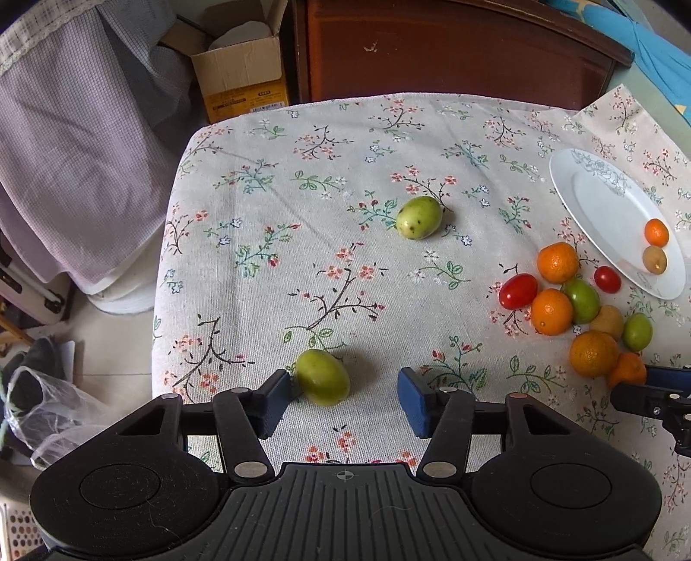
distance the orange at (550, 308) to the white plate at (603, 199) (centimetres): 20.8
which nearer the green fruit at (322, 376) or the cardboard box: green fruit
the green fruit at (322, 376) real width (centimetres): 2.4
the orange at (550, 308) camera distance (centimetres): 16.6
